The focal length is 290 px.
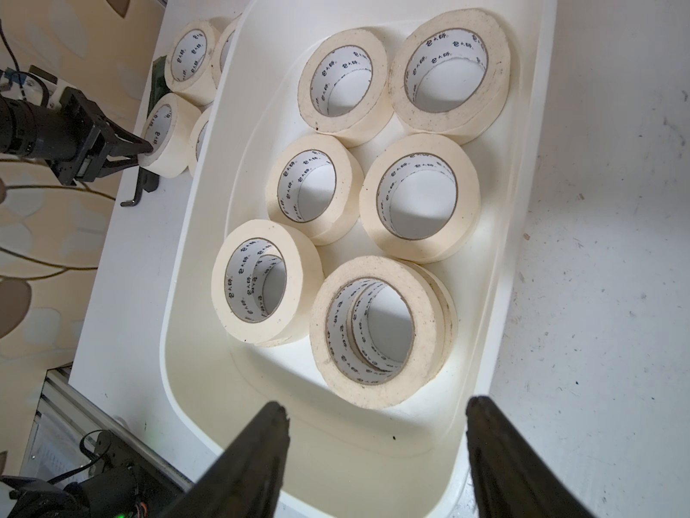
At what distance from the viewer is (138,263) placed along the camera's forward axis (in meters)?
0.511

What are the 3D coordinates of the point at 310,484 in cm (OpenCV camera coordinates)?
(-2.8, 18.0, 25.4)

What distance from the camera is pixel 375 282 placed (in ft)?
0.936

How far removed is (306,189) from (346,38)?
0.166 m

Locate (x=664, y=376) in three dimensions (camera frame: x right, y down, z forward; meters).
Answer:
(0.247, 0.085, 0.205)

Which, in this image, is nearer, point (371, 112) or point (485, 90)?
point (485, 90)

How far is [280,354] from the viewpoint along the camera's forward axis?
36.4cm

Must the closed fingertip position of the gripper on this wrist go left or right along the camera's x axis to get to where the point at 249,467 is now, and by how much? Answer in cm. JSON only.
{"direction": "left", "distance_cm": 3.6}

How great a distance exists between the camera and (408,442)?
0.284 metres

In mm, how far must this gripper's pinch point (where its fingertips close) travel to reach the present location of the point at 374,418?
235

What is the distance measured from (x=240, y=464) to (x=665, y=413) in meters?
0.306

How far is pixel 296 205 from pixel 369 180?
0.386 feet

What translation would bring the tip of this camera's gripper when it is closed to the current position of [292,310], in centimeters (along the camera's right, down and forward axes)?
(-6.1, -0.5, 18.4)

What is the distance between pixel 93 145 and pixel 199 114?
0.141 metres

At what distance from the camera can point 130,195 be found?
0.544m

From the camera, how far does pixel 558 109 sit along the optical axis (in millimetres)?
256

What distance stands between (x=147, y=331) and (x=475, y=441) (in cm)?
52.8

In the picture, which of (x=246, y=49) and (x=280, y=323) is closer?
(x=280, y=323)

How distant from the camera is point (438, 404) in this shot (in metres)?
0.275

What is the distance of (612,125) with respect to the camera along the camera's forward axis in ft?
0.774

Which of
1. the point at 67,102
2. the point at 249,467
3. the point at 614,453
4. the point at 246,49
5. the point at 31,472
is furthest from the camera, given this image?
the point at 31,472

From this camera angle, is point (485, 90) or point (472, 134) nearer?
point (485, 90)

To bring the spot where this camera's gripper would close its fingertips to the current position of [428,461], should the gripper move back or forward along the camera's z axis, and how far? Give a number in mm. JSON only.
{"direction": "forward", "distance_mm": 158}

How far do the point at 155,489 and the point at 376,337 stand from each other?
0.384 metres

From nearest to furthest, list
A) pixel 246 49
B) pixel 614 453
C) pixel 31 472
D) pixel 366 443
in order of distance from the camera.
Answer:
pixel 614 453 → pixel 366 443 → pixel 246 49 → pixel 31 472

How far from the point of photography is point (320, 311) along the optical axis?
0.870 feet

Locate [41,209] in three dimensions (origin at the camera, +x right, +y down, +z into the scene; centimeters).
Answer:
(-53.9, -8.3, 56.3)
